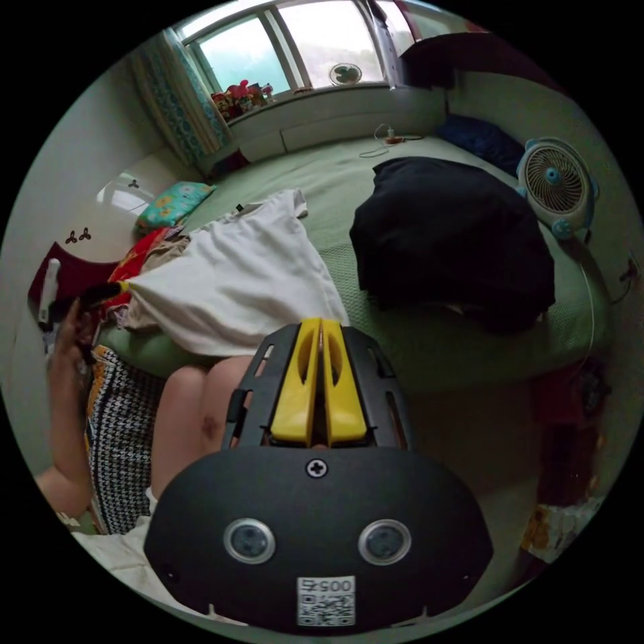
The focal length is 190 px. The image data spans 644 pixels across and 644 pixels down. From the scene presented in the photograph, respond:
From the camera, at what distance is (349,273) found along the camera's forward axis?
32.8 centimetres

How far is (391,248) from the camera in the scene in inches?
8.43

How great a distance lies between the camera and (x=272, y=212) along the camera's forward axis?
1.693 ft

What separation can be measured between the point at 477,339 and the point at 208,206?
4.336ft

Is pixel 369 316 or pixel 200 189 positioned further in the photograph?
pixel 200 189

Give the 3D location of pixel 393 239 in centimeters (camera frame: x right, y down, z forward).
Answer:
(8.7, -11.1, 21.4)

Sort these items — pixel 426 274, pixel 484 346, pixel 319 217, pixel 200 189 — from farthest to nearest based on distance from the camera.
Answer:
pixel 200 189
pixel 319 217
pixel 484 346
pixel 426 274

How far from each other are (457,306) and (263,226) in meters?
0.52

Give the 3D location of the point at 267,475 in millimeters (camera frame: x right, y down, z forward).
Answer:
(-16, 42, 42)

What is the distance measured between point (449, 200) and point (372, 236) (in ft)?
0.38

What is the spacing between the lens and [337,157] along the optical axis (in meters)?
0.74

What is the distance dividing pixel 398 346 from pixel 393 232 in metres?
0.16

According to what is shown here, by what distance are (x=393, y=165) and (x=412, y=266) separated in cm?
31.1

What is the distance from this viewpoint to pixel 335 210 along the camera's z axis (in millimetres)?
437

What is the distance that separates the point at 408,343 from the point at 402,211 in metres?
0.18

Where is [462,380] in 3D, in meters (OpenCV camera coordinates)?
(0.198, 0.074, 0.221)

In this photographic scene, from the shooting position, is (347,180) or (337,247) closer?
(337,247)

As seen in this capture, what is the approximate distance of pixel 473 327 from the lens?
0.23 metres

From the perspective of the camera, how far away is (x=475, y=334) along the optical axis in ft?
0.75

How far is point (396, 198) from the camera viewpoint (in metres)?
0.22

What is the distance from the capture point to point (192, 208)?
909 millimetres

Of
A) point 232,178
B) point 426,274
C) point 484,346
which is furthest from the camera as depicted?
point 232,178
